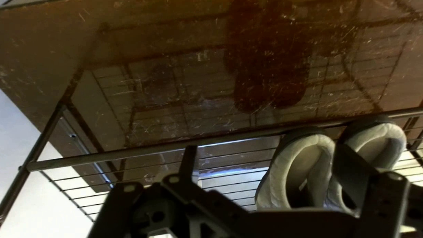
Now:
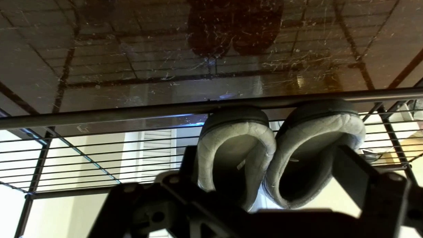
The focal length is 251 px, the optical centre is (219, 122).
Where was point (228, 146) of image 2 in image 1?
[299, 159]
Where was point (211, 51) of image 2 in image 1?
[265, 99]
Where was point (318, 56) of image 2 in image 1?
[347, 98]
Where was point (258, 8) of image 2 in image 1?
[302, 64]
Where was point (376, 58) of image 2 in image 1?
[394, 97]
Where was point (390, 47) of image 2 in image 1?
[404, 87]
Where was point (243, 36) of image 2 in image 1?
[290, 86]
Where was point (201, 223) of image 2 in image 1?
on the gripper
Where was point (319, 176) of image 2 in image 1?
hidden
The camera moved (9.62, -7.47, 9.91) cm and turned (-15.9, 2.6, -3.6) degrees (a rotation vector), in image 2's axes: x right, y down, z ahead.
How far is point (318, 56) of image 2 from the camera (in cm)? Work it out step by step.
Same point in image 1: (347, 98)
Lens distortion: small
Without the rotation = (347, 98) rotated by (15.9, -2.6, 3.6) degrees = (344, 34)
Disparity in x = 344 - 318 = 26 px
Pixels from centre = 344 - 219 = 125 px
Depth = (focal length × move right - pixels from centre × move ahead) / disparity = (251 × 9.62 - 125 × 9.91) / 26 = (2414.62 - 1238.75) / 26 = 1175.87 / 26 = 45.2 cm
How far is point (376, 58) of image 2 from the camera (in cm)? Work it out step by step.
Same point in image 1: (394, 97)
Lens distortion: small
Without the rotation = (394, 97) rotated by (15.9, -2.6, 3.6) degrees = (391, 36)
Disparity in y = 36 - 58 = -22 px
Pixels from centre = 36 - 122 = -86 px
Depth = (focal length × move down - pixels from centre × move ahead) / disparity = (251 × (-7.47) - (-86) × 9.91) / (-22) = (-1874.97 - (-852.26)) / (-22) = -1022.71 / (-22) = 46.5 cm
